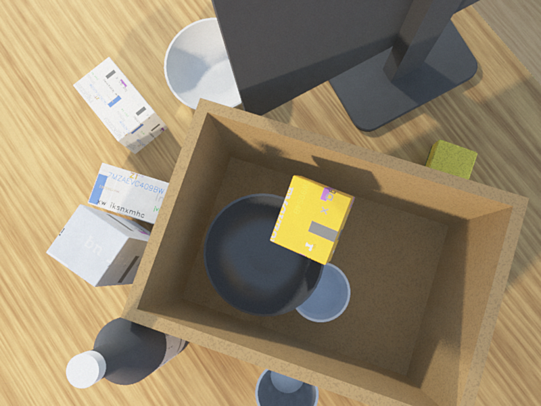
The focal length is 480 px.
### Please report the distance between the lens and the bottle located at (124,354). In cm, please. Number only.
50.1

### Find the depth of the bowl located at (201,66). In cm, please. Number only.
78.9

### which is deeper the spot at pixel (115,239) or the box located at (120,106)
box located at (120,106)

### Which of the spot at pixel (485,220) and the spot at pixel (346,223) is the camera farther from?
spot at pixel (346,223)

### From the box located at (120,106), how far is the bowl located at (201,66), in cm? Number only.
15.6

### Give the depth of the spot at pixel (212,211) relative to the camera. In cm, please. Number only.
75.6

